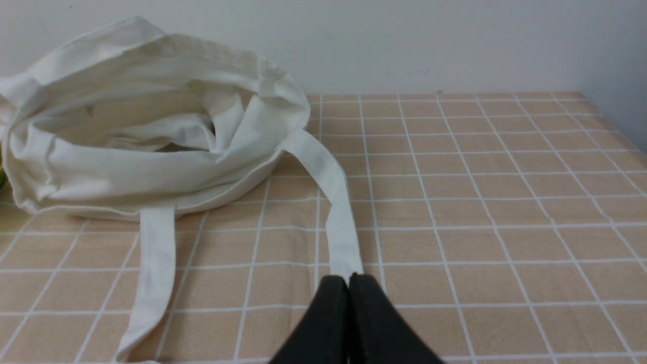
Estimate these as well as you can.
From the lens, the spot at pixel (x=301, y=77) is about 568 mm away.
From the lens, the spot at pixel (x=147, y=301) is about 317 mm away.
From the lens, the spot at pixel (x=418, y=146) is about 491 mm away.
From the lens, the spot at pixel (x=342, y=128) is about 523 mm away.
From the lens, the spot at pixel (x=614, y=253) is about 360 mm away.
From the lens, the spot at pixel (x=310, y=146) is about 420 mm away.
